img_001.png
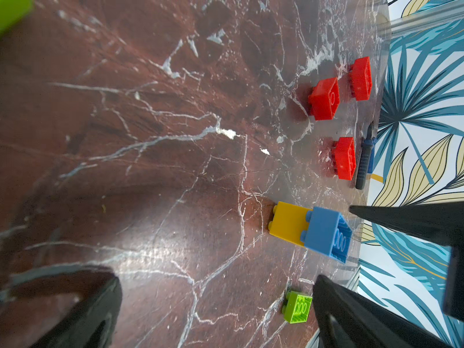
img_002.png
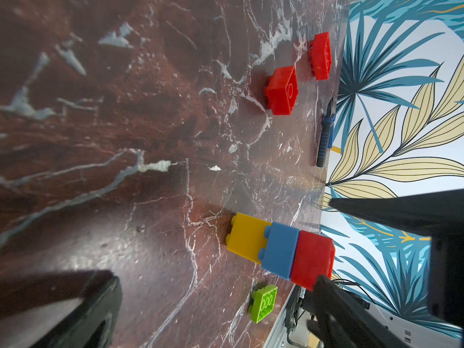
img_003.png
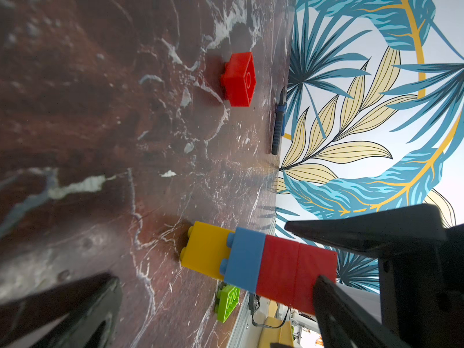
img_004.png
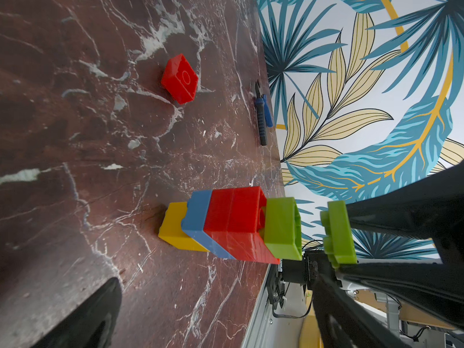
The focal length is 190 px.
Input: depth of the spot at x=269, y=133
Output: 0.625 m
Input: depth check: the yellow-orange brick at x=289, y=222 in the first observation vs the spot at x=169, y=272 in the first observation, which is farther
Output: The yellow-orange brick at x=289, y=222 in the first observation
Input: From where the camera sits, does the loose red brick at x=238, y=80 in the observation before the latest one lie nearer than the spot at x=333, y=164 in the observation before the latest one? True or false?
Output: True
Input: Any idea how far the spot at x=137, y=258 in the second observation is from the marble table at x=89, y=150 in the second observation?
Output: 0.058 m
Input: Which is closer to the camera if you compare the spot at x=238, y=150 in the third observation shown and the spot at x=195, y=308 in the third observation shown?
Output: The spot at x=195, y=308 in the third observation shown
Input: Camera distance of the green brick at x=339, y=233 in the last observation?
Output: 0.116 m
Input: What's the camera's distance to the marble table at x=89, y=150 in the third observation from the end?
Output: 0.076 m
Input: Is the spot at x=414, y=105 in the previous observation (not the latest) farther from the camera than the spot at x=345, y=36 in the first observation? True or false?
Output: True
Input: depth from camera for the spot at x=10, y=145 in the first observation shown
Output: 0.061 m
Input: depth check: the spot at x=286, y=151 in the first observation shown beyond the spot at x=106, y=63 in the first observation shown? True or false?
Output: True
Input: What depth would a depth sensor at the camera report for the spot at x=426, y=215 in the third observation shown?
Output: 0.116 m
